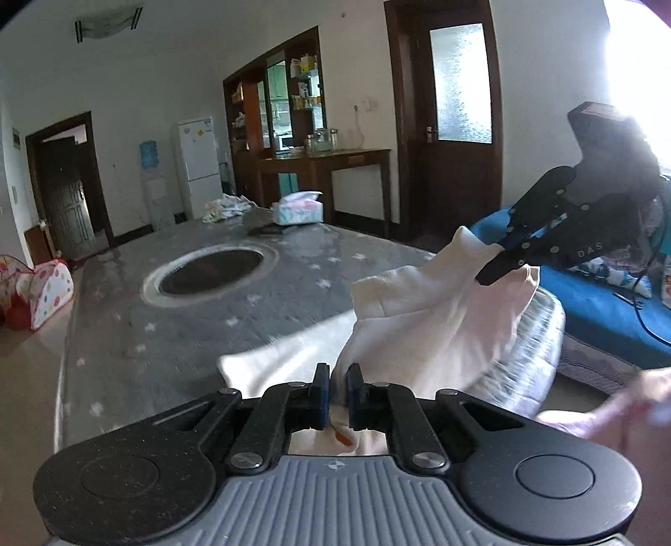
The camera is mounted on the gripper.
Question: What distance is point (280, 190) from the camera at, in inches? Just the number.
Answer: 168.1

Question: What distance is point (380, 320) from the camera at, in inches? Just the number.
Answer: 7.5

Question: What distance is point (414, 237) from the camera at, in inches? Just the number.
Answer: 100.7

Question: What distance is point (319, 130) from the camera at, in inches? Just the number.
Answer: 99.1

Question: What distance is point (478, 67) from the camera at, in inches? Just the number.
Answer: 64.3

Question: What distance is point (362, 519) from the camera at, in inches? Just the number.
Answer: 1.7

